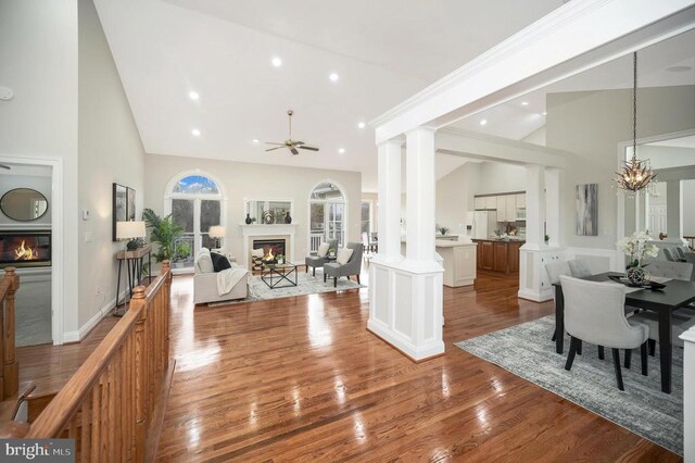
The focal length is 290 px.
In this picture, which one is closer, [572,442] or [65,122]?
[572,442]

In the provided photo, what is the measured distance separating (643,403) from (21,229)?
29.3ft

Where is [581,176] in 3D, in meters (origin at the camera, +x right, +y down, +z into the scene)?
(4.38, -1.03, 5.34)

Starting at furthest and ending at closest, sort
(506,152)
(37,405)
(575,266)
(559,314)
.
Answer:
1. (506,152)
2. (575,266)
3. (559,314)
4. (37,405)

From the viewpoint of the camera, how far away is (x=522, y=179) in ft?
27.8

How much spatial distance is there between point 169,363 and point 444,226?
31.1 feet

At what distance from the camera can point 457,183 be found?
10.1 m

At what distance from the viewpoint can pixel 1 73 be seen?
3.06 metres

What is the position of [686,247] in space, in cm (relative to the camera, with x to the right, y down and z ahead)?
(664, 31, 558)

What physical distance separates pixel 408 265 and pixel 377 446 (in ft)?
5.48

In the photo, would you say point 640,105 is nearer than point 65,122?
No

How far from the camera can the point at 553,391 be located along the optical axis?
2.40 meters

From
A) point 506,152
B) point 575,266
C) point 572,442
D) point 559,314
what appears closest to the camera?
point 572,442

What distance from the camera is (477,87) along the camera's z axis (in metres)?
2.27

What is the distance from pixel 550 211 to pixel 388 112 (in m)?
3.90

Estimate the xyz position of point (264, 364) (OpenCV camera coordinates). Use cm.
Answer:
(-83, 133, 286)

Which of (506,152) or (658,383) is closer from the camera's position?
(658,383)

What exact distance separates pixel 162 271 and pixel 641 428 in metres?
3.85

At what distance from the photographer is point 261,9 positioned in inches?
138

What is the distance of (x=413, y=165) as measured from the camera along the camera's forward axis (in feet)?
10.1

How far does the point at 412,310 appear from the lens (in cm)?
298

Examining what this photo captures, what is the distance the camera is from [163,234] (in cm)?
662

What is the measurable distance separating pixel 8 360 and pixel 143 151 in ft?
20.0
